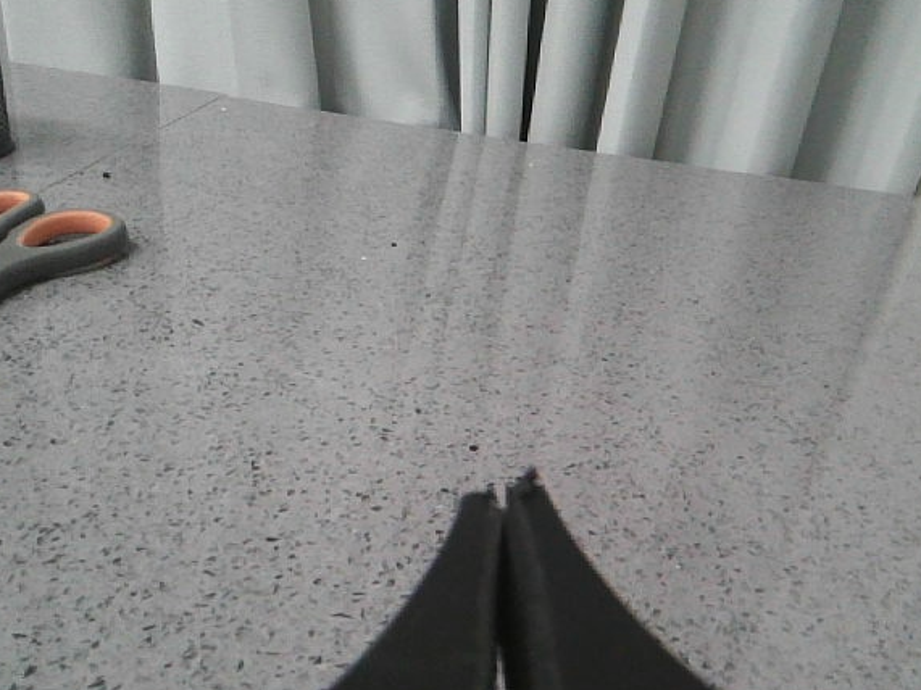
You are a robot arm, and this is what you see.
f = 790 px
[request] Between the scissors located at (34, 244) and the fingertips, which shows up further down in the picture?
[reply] In the picture, the fingertips appear further down.
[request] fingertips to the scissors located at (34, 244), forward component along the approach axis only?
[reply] 0.237 m in the pointing direction.
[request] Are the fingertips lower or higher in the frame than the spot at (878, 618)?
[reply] The fingertips are higher in the frame.
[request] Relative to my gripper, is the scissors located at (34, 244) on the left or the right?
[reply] left
